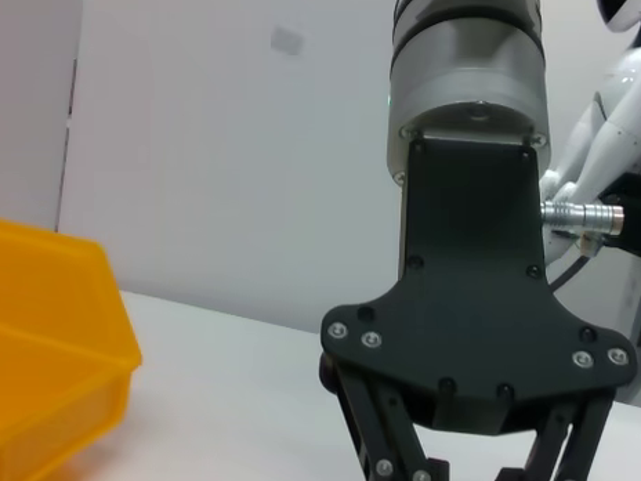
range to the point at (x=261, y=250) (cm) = 82.0
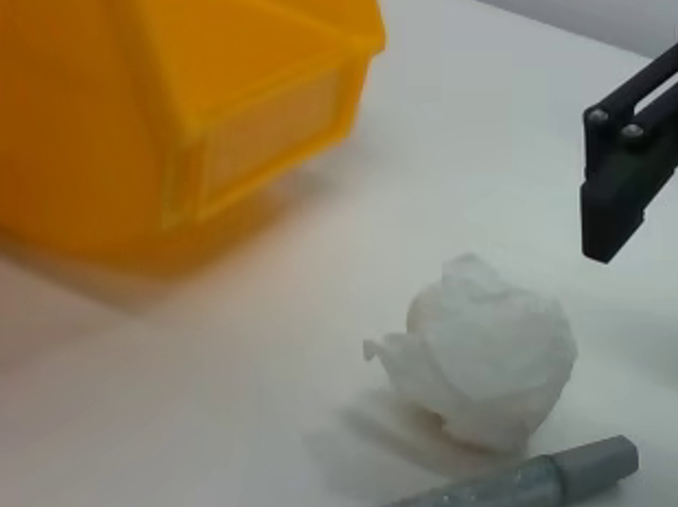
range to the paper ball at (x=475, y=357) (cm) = 34.5
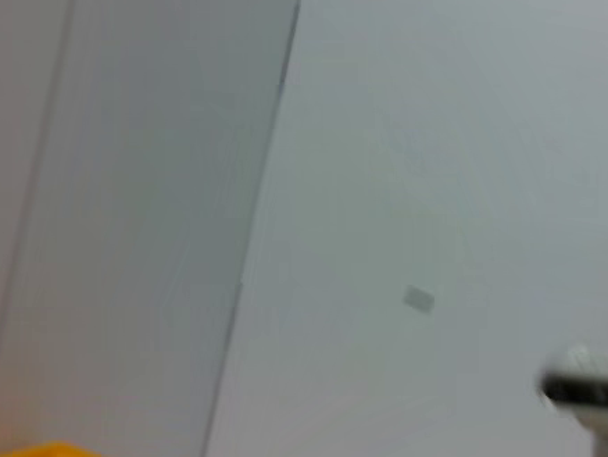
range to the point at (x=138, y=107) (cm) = 66.9
